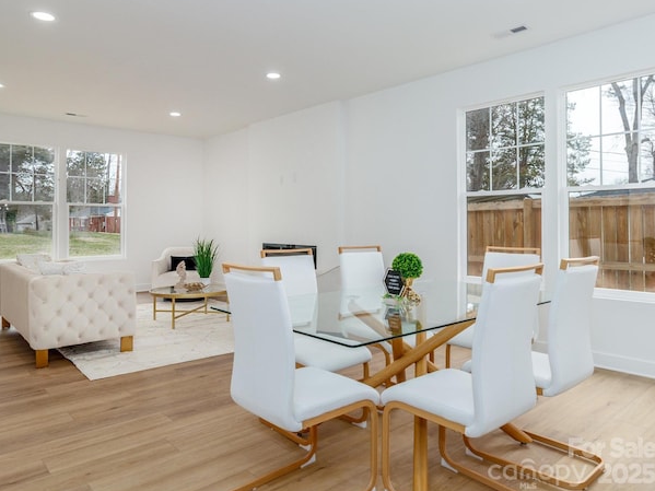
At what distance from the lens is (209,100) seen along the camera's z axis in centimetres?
585

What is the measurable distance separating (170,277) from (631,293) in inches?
228

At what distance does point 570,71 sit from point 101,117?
20.1ft

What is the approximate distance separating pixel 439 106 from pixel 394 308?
3.12m

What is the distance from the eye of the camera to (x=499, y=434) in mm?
2557

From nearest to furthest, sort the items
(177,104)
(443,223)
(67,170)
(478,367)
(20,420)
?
1. (478,367)
2. (20,420)
3. (443,223)
4. (177,104)
5. (67,170)

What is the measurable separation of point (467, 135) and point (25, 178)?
631 centimetres

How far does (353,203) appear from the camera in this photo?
5.79m

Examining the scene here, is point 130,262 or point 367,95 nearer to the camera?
point 367,95

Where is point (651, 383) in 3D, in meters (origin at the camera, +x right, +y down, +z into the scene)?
(2.37, 1.01, 3.39)

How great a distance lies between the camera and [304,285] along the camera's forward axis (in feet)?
10.4

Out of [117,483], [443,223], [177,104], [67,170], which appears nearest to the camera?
[117,483]

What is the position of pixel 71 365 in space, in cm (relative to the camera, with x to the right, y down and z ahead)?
(-211, 99, 385)

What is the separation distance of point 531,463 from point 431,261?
9.28 ft

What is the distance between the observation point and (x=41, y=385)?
339cm

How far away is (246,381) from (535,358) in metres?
1.46

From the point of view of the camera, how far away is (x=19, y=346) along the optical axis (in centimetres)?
446

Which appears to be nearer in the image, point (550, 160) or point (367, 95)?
point (550, 160)

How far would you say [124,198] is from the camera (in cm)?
782

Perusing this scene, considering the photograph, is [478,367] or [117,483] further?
[117,483]

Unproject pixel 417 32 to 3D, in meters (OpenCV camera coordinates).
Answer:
(0.74, -1.75, 3.77)

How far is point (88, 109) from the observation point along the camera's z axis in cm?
634

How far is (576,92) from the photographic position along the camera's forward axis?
3.99 m
